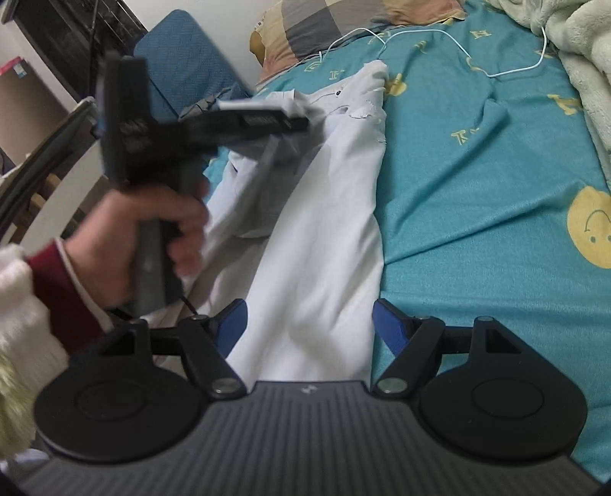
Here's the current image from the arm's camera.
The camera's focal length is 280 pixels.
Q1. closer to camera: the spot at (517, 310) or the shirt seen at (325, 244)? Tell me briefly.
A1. The spot at (517, 310) is closer to the camera.

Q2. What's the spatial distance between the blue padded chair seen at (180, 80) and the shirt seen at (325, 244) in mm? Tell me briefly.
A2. It comes to 1353 millimeters.

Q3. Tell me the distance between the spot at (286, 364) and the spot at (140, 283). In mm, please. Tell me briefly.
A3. It's about 110 millimeters.

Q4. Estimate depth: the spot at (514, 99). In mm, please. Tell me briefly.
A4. Looks like 254 millimeters.

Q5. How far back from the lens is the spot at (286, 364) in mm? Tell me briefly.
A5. About 162 millimeters from the camera.

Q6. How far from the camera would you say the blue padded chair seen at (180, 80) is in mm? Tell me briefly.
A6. The blue padded chair seen at (180, 80) sits about 1110 millimeters away.

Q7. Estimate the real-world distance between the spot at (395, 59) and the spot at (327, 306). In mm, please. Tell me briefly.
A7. 475 millimeters

